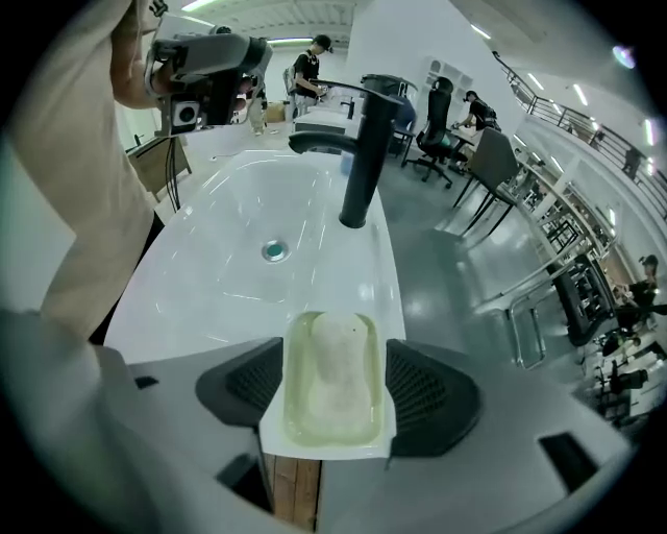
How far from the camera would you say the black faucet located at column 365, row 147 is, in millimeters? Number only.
156
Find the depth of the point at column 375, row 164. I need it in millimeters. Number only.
168
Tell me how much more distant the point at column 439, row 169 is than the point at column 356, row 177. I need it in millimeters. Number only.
1454
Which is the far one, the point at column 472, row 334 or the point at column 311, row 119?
point at column 311, row 119
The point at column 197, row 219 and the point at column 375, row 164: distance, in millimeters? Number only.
321
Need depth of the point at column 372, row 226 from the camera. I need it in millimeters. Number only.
256
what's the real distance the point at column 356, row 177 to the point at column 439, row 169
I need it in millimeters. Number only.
2267
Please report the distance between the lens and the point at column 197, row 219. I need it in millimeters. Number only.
239
